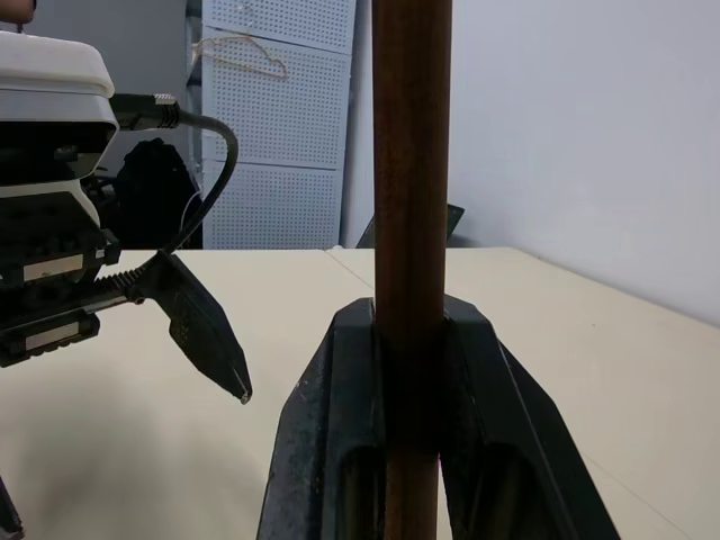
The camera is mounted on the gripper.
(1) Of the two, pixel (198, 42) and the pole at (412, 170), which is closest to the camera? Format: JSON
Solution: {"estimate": "pole at (412, 170)"}
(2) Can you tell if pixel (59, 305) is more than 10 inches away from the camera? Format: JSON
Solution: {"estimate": false}
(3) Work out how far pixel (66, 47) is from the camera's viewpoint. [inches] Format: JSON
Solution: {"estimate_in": 5.3}
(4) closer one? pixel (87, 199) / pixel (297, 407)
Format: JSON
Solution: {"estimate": "pixel (297, 407)"}
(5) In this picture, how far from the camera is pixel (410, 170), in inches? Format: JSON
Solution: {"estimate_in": 2.8}
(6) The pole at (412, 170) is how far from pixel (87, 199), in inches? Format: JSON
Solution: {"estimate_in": 5.2}
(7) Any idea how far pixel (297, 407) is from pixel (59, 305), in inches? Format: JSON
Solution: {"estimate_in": 5.3}
